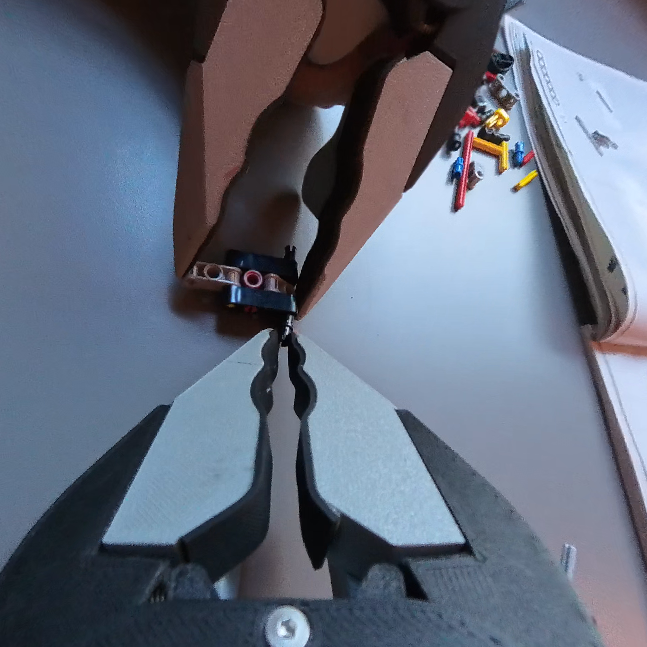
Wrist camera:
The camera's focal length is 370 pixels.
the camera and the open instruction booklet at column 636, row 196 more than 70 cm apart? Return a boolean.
False
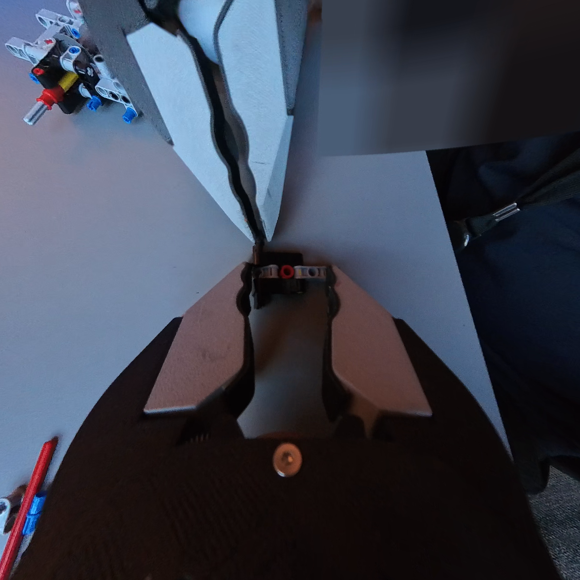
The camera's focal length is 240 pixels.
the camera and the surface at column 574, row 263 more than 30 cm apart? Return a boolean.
False
